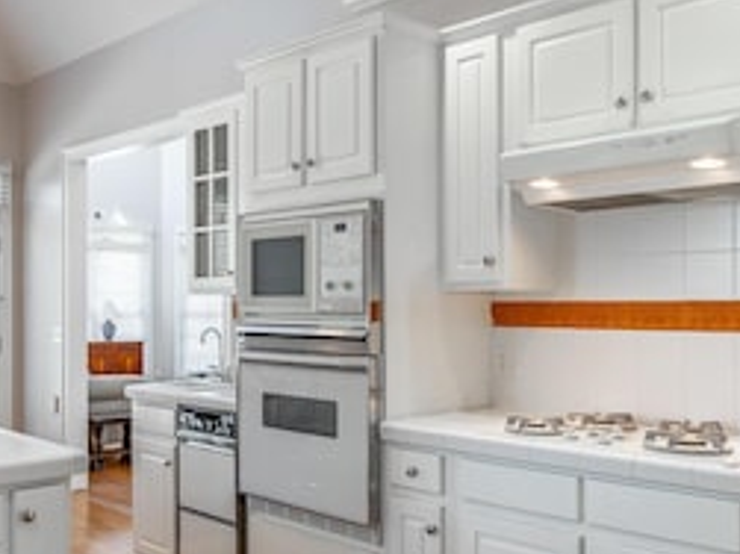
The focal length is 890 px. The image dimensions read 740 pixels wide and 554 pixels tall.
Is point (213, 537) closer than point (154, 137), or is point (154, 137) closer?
point (213, 537)

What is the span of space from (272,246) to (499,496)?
135 centimetres

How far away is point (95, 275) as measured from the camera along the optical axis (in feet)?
30.7

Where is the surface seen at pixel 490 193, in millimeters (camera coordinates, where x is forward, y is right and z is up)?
(3147, 405, 290)

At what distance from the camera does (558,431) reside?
2.84 metres

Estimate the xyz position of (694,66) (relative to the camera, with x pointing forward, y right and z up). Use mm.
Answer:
(2639, 907, 597)

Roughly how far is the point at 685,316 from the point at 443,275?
2.70 ft

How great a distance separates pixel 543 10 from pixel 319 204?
104cm

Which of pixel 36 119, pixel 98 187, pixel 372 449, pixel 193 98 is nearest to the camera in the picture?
pixel 372 449

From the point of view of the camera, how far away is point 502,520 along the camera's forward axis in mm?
2757

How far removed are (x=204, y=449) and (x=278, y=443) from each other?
1.73ft

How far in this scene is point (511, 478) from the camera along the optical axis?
2.73 m

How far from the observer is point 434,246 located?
10.9ft

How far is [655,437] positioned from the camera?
2625 millimetres

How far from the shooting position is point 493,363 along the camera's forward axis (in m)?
3.54

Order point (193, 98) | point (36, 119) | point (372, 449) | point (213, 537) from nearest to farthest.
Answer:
point (372, 449)
point (213, 537)
point (193, 98)
point (36, 119)

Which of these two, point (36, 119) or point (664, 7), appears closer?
point (664, 7)

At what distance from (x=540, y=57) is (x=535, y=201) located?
469 mm

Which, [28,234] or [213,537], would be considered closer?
[213,537]

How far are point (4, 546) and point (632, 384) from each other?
2079mm

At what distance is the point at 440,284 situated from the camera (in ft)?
10.9

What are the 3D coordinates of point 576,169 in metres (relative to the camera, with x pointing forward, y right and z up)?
(2.72, 0.60, 0.32)

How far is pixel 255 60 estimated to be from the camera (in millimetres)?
3634
